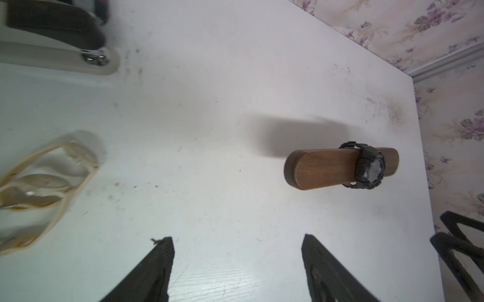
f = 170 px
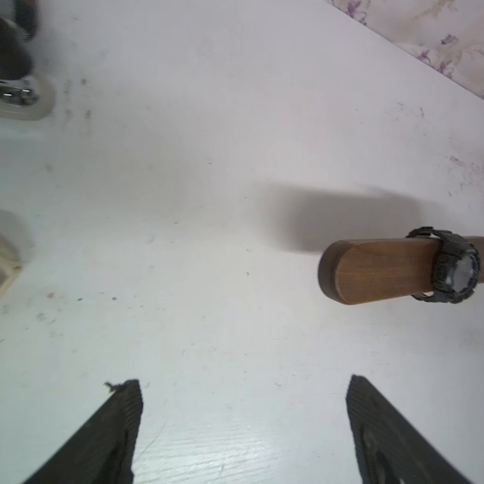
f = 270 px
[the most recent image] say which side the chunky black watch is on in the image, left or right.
right

